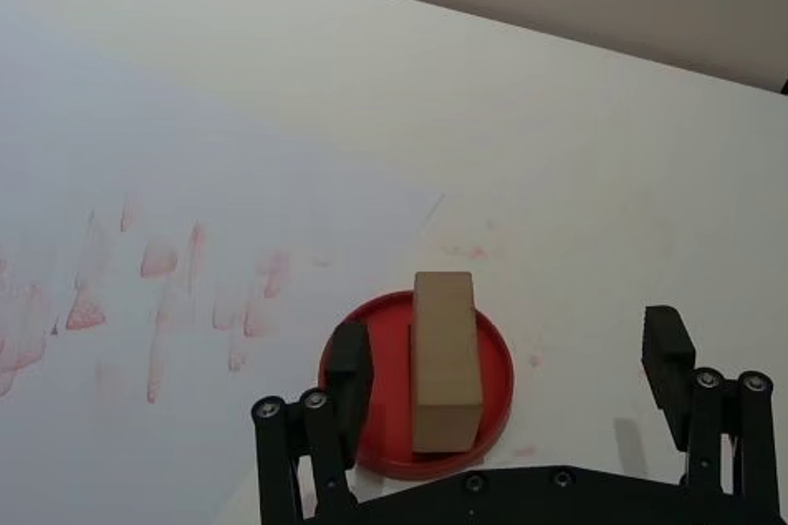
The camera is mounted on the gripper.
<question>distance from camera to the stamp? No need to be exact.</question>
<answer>189 mm</answer>
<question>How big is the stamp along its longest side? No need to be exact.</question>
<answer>53 mm</answer>
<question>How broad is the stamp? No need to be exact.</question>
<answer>19 mm</answer>
